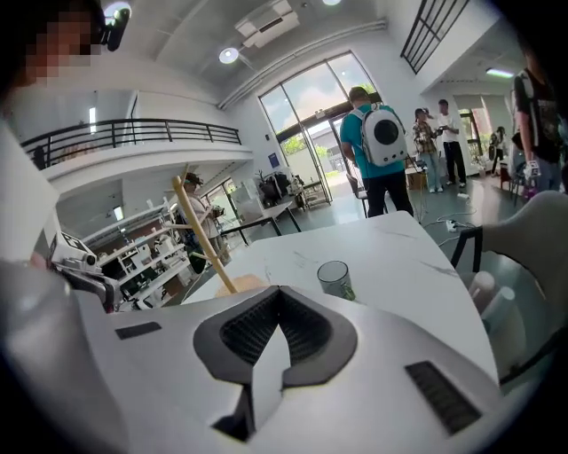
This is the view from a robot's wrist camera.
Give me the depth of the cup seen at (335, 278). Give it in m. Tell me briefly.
The distance from the camera to the cup seen at (335, 278) is 0.199 m.
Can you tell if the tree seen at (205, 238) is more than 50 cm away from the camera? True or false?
false
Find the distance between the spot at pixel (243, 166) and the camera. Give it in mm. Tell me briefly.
Along the camera's viewing axis, the spot at pixel (243, 166) is 4579 mm out.
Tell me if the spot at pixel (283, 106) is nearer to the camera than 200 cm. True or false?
false
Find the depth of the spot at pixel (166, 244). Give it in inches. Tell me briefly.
The camera sees the spot at pixel (166, 244) at a depth of 84.5 in.
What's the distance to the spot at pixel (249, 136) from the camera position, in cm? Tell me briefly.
From where the picture was taken, the spot at pixel (249, 136) is about 411.2 cm away.
